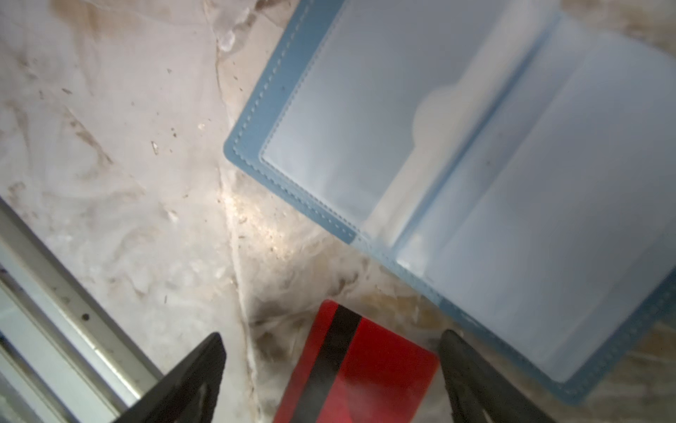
how far between the spot at pixel 187,300 and the spot at pixel 140,384
Use inches.
Answer: Somewhere around 2.0 in.
From this vantage point, how far off is the spot at pixel 433,124, in inches?
Answer: I'd estimate 3.6 in.
For the spot at pixel 529,178 and the spot at pixel 140,384, whose distance to the camera is larger?
Answer: The spot at pixel 140,384 is more distant.
Could you figure out which of the spot at pixel 311,58 and the spot at pixel 112,290 is farther away?
Answer: The spot at pixel 112,290 is further away.
Depth estimate for the spot at pixel 276,254, please. Use inches.
Answer: Maybe 4.1 in.
